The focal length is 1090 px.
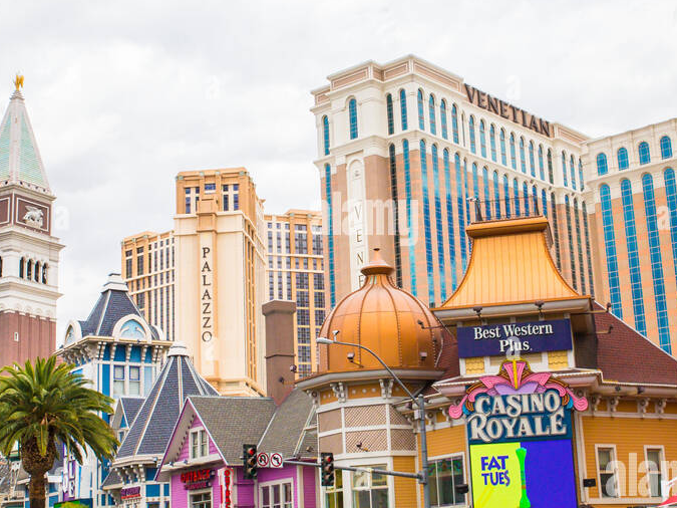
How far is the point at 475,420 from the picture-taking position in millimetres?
45208

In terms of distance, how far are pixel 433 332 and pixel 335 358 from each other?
5008 mm

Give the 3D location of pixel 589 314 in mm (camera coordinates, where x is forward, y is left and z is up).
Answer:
(48376, -11246, -2723)

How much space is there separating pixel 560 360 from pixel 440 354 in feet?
24.1

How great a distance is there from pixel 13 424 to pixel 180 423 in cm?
2627

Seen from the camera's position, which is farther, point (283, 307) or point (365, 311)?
point (283, 307)

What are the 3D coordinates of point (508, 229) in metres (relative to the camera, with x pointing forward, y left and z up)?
(51.18, -8.03, 1.16)

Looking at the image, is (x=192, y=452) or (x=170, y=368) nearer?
(x=192, y=452)

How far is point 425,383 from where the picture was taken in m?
51.5

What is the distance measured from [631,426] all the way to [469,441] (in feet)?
24.3

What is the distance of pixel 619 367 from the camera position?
1945 inches

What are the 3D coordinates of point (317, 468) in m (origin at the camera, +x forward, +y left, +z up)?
(56.45, 1.09, -11.16)

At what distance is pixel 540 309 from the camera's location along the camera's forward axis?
1898 inches

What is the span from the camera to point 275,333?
6887 cm

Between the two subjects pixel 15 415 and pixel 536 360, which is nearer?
pixel 15 415

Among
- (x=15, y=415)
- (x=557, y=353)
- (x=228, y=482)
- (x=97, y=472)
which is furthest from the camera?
(x=97, y=472)

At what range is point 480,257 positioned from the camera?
51.2m

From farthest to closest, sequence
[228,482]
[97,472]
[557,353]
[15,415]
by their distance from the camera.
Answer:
[97,472] → [228,482] → [557,353] → [15,415]

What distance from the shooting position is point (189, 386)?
74041mm

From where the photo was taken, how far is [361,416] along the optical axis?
5050 centimetres

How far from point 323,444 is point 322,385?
9.69 ft

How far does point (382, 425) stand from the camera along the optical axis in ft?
164

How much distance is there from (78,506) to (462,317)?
2047 centimetres
